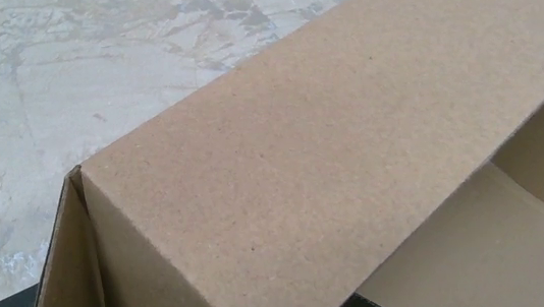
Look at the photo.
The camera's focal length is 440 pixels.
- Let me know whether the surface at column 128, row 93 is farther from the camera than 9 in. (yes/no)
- yes
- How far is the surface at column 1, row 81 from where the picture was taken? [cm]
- Looks like 33.0 cm.
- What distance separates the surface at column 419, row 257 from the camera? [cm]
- It's about 29.5 cm away.
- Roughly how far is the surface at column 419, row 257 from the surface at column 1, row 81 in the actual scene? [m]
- They're about 0.338 m apart.
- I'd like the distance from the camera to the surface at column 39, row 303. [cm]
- Looks like 8.1 cm.
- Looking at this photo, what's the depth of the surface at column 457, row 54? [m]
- Close to 0.129 m.
